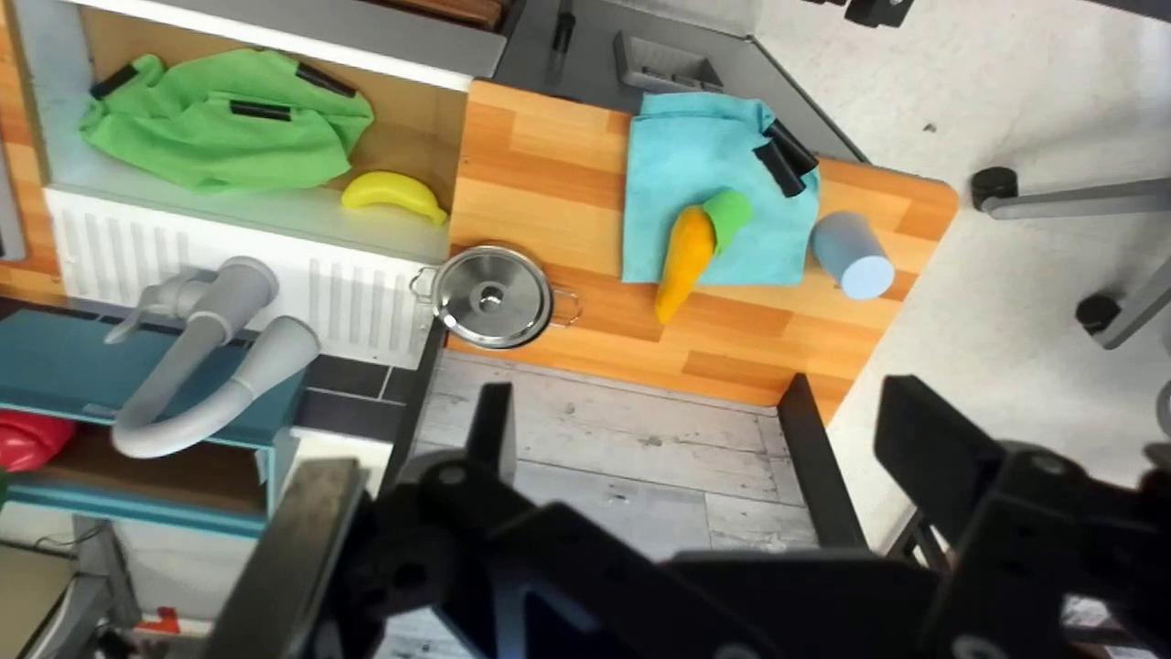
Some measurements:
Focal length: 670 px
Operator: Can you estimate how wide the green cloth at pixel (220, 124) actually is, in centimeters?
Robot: 11.8 centimetres
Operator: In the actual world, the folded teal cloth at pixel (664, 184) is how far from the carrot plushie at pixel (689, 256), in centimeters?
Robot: 5.9 centimetres
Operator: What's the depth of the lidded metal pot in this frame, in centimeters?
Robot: 55.5 centimetres
